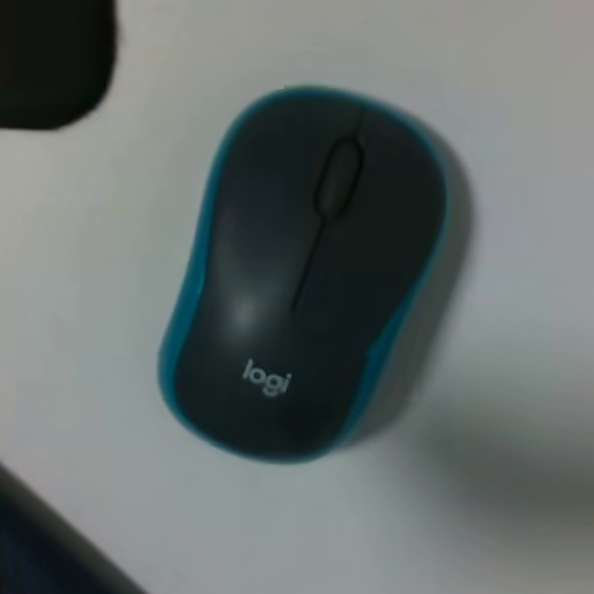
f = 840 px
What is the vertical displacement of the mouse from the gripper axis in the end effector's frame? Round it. 3 cm up
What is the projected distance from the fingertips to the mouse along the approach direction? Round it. 9 cm
